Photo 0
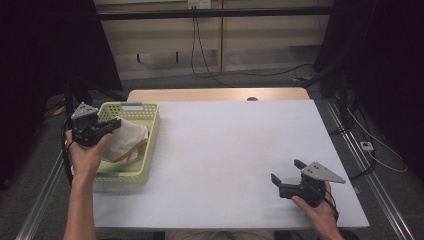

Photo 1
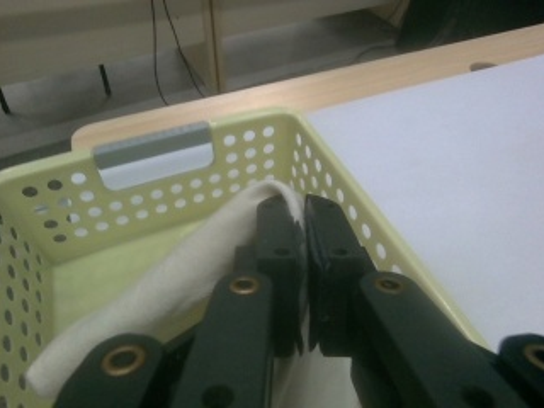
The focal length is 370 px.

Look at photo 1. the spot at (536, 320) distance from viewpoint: 10 in.
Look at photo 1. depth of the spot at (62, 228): 10 in.
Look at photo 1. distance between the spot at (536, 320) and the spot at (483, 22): 55 in.
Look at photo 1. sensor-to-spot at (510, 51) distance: 22 in.
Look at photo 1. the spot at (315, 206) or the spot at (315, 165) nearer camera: The spot at (315, 206).
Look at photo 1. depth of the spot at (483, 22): 52 in.
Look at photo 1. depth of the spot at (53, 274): 10 in.
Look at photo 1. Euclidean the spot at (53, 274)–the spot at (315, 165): 8 in.
